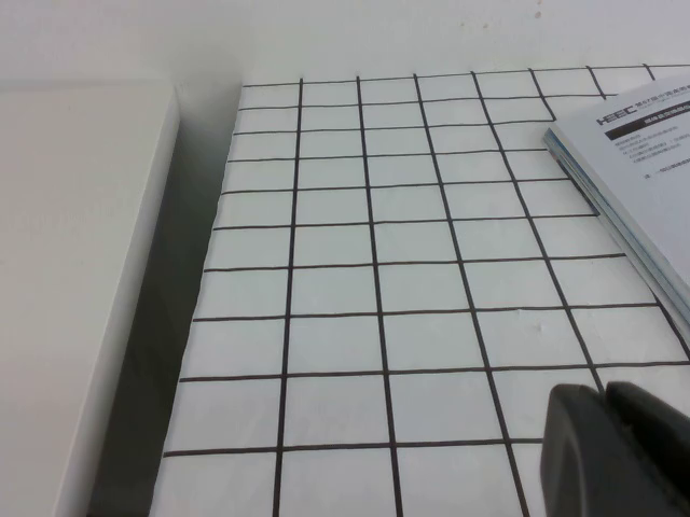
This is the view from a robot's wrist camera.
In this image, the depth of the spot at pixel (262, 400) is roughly 31.0 cm.
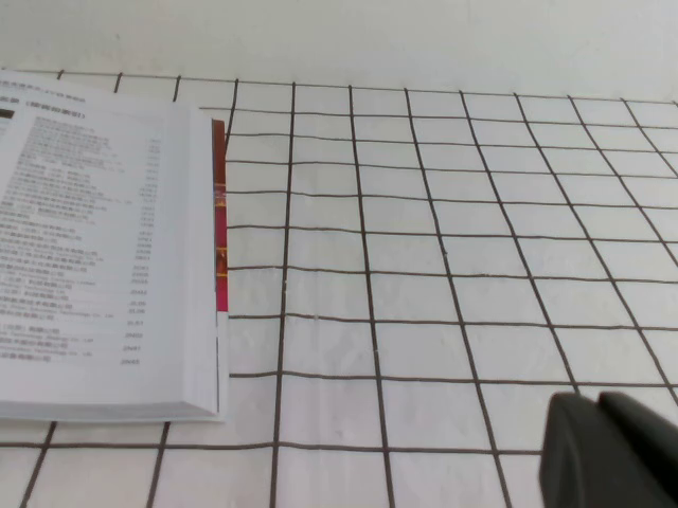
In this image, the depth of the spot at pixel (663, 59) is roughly 58.3 cm.
